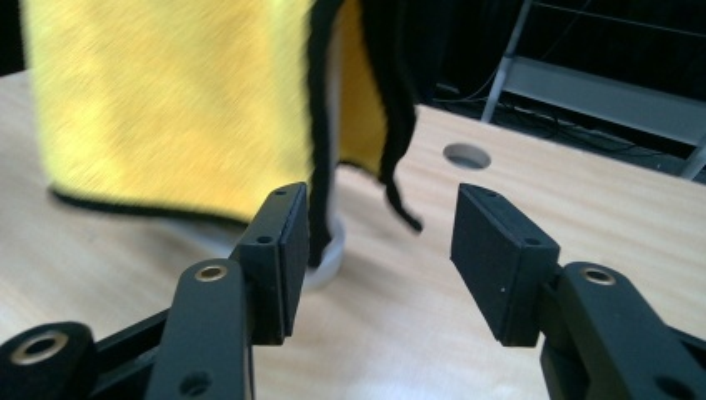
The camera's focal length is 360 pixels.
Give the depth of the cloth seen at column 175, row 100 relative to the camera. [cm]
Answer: 17.1
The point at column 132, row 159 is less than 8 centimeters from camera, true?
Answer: No.
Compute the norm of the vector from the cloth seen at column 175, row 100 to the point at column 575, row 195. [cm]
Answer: 34.1
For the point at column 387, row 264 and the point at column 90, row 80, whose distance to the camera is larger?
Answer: point at column 387, row 264
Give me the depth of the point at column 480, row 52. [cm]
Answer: 176.3
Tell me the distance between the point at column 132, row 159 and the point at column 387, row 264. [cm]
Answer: 17.1
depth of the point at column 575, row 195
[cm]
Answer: 33.9
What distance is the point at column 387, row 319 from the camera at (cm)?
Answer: 22.7
